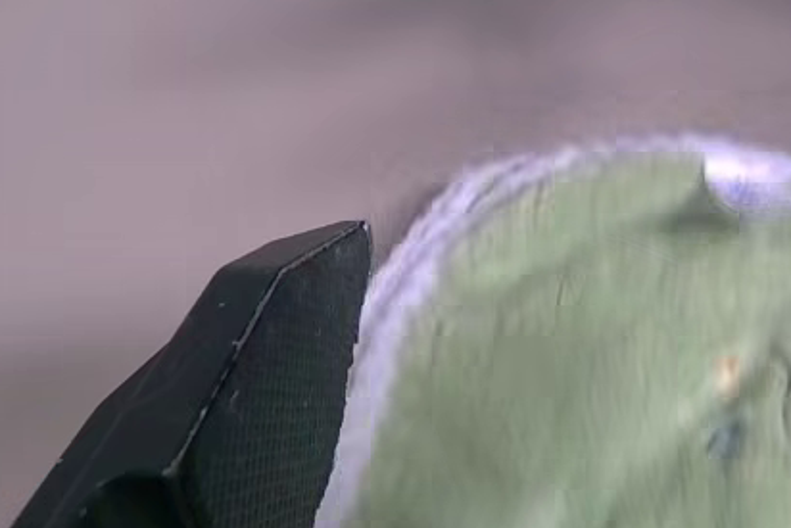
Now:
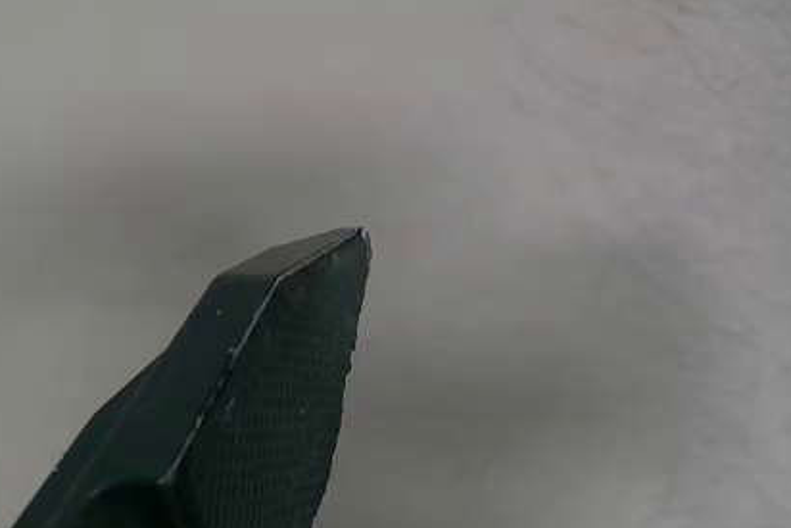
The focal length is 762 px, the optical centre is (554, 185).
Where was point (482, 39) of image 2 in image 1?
hidden
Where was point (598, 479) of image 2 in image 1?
out of view
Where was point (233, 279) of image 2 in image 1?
on the gripper
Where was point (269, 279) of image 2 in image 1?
on the gripper
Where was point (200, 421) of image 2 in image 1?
on the gripper
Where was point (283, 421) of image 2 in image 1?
on the gripper
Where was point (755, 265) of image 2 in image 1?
out of view
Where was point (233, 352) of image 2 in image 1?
on the gripper
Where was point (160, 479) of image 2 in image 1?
on the gripper
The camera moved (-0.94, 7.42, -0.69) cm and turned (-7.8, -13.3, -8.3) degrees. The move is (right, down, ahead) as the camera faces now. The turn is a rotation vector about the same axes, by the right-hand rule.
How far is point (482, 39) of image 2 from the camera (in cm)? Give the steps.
Same point in image 1: hidden, so can't triangulate
Depth: about 19.9 cm
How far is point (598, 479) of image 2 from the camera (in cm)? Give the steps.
Same point in image 1: out of view, so can't triangulate
Depth: about 14.2 cm
